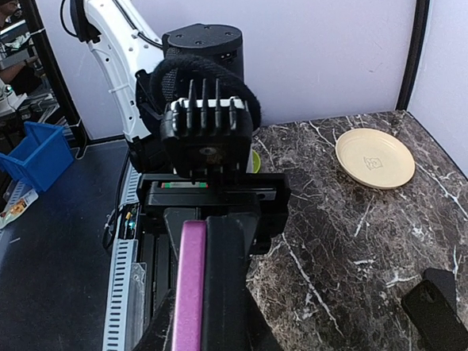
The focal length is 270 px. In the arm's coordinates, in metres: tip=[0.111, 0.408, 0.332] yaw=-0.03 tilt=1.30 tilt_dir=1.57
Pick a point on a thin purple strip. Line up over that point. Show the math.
Thin purple strip: at (186, 339)
Going straight down, the gripper lands at: (208, 299)
Gap right in the picture ≈ -0.001 m
Gap up in the picture ≈ -0.022 m
Picture right, in the arm's axes = (cos(yaw), sin(yaw)) = (cos(-0.03), sin(-0.03)) = (1.000, -0.030)
Picture up, in the arm's axes = (-sin(yaw), cos(yaw)) = (0.030, 1.000)
Move = gap right * picture right + gap up * picture up = -0.001 * (1.000, -0.030) + (-0.022) * (0.030, 1.000) = (-0.002, -0.022) m
Target = tip + move = (0.111, 0.408) + (-0.002, -0.022) = (0.109, 0.386) m
Length of the move = sqrt((-0.002)^2 + (-0.022)^2) = 0.022 m
Already lined up (within 0.02 m)? 0.022 >= 0.02, so no
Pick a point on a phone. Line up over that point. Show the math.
Phone: at (417, 306)
Going straight down, the gripper lands at: (208, 299)
Gap right in the picture ≈ 0.296 m
Gap up in the picture ≈ 0.036 m, after correcting for the viewing angle (in raw pixels, the point is below the landing spot)
Picture right, in the arm's axes = (cos(yaw), sin(yaw)) = (cos(-0.03), sin(-0.03)) = (1.000, -0.030)
Picture up, in the arm's axes = (-sin(yaw), cos(yaw)) = (0.030, 1.000)
Move = gap right * picture right + gap up * picture up = 0.296 * (1.000, -0.030) + 0.036 * (0.030, 1.000) = (0.297, 0.027) m
Target = tip + move = (0.111, 0.408) + (0.297, 0.027) = (0.408, 0.435) m
Length of the move = sqrt(0.297^2 + 0.027^2) = 0.298 m
Already lined up (within 0.02 m)? 0.298 >= 0.02, so no
